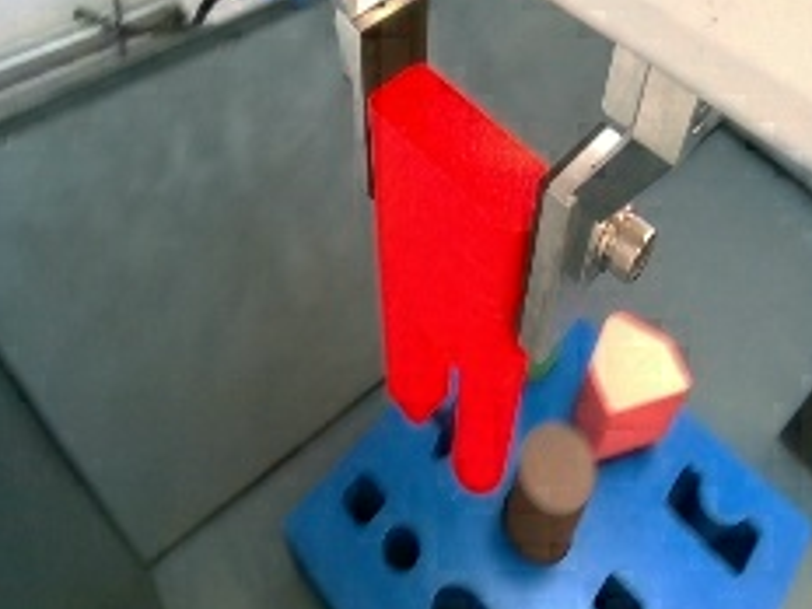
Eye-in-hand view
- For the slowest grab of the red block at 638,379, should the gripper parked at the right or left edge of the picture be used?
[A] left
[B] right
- [A] left
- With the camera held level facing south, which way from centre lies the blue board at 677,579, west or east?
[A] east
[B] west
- [B] west
